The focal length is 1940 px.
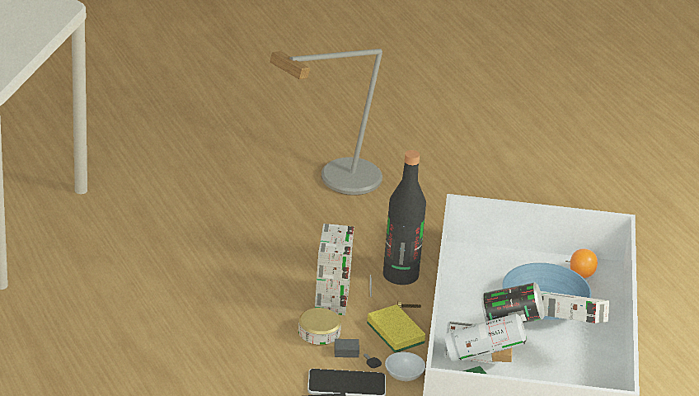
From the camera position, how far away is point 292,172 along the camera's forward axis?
4.38 meters

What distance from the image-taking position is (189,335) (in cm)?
387.3

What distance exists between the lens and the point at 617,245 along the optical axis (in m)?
4.15

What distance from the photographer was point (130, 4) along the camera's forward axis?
16.350 feet

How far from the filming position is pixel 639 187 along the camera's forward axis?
14.505ft

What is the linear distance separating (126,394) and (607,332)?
991 mm

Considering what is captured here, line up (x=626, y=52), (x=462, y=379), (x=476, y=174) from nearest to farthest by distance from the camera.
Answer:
(x=462, y=379), (x=476, y=174), (x=626, y=52)

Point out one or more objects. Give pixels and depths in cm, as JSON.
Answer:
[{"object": "box", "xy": [334, 267], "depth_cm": 389.3}, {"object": "bowl", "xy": [405, 365], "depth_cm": 382.8}]

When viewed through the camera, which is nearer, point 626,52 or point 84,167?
point 84,167

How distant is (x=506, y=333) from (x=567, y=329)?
28.1 cm

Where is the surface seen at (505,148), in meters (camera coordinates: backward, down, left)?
(-4.522, -0.114, -0.364)

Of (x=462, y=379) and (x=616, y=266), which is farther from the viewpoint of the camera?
(x=616, y=266)

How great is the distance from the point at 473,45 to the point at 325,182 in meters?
0.77

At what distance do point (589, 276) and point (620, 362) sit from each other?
288 millimetres

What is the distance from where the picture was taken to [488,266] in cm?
412.7

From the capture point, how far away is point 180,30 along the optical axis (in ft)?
16.03

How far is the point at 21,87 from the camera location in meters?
4.61

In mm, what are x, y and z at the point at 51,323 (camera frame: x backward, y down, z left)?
(-3876, 251, 595)
